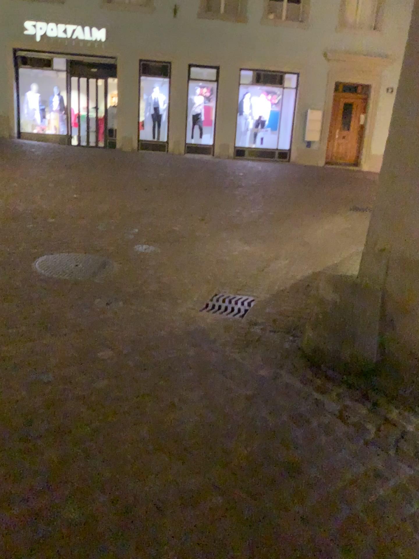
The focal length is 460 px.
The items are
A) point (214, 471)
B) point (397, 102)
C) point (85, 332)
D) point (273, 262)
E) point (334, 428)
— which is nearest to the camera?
point (214, 471)

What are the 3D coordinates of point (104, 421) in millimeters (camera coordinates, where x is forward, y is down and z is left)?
(2102, 675, 474)

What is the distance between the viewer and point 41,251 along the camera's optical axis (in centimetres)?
445

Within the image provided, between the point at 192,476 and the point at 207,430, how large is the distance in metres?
0.30

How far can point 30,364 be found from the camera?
2.50 m

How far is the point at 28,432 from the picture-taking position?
1.97m

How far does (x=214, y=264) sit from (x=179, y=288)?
800 mm

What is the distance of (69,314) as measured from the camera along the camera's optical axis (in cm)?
319

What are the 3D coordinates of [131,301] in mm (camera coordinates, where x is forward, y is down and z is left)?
(3551, 215, 599)

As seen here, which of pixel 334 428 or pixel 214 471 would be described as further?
pixel 334 428

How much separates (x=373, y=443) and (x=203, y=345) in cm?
117

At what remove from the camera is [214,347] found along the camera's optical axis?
2.96 meters

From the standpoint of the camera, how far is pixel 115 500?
168 cm

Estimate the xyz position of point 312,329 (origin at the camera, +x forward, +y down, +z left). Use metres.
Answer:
(2.91, 0.36, -0.65)

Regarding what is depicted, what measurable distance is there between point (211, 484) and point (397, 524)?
2.37 feet

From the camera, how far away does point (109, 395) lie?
90.6 inches

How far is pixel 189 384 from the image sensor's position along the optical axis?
8.16 ft

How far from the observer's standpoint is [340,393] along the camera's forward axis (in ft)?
8.48

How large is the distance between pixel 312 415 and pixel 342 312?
0.68 metres

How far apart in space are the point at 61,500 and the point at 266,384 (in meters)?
1.28

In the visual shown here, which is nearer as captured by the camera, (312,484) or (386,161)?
(312,484)

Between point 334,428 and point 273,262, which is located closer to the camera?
point 334,428

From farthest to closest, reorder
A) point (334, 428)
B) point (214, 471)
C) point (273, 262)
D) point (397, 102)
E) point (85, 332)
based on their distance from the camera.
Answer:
point (273, 262)
point (85, 332)
point (397, 102)
point (334, 428)
point (214, 471)
